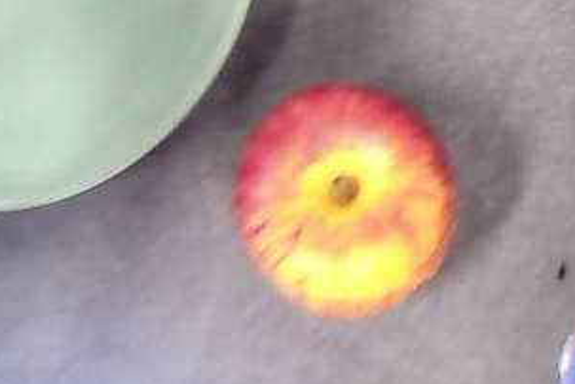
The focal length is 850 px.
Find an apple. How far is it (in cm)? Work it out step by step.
Pixel: (348, 200)
Opposite edges: (274, 110), (417, 285)
Size in the image = sqrt((417 - 274)**2 + (285 - 110)**2) = 226 px
Physical size ~ 6.8 cm
Depth = focal length * physical size / size in the image = 850 * 6.8 / 226 = 25.6 cm
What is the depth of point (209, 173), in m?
0.333
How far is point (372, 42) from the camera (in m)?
0.323
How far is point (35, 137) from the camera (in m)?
0.357
